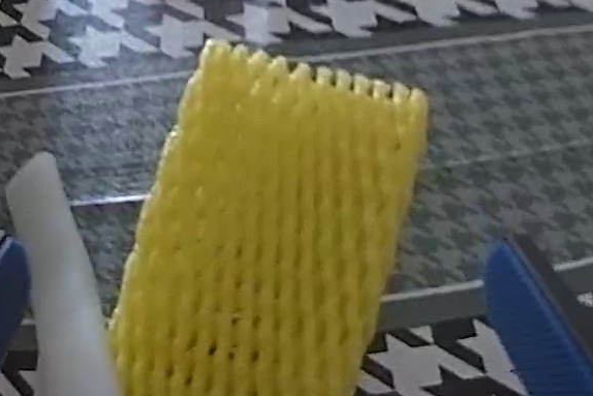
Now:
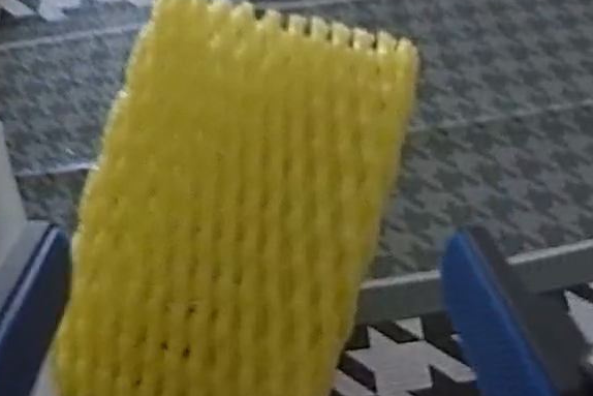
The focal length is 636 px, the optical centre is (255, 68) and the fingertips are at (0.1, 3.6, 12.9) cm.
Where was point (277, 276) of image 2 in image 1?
[311, 289]
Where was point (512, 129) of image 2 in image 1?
[508, 167]
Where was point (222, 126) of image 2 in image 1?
[262, 163]
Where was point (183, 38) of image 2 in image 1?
[227, 87]
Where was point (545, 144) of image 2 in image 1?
[537, 179]
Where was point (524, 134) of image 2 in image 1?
[518, 172]
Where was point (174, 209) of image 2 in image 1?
[220, 233]
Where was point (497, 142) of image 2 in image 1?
[494, 178]
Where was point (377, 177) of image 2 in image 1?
[394, 206]
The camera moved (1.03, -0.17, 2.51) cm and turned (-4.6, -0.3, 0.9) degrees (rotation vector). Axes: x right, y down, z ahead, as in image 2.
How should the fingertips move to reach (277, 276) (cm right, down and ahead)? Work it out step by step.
Match in image 1: (311, 289)
Lens distortion: too large to triangulate
Depth by eye ≈ 12.5 cm
Right of the camera = (x − centre x) × depth ÷ focal length = (277 − 255) × 12.5 ÷ 636 = 0.4 cm
Down from the camera = (y − centre y) × depth ÷ focal length = (276 − 68) × 12.5 ÷ 636 = 4.1 cm
Offset = (right, down, depth) − fingertips = (0.4, 4.1, 12.5) − (0.1, 3.6, 12.9) = (0.3, 0.5, -0.4) cm
Between the fingers? yes
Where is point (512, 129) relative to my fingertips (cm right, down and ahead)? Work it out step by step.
Match in image 1: (508, 167)
Lens distortion: too large to triangulate
Depth by eye ≈ 16.3 cm
Right of the camera ≈ 7.0 cm
Down from the camera ≈ 1.7 cm
Offset = (right, down, depth) − fingertips = (7.0, 1.7, 16.3) − (0.1, 3.6, 12.9) = (6.9, -1.9, 3.4) cm
Between the fingers? no
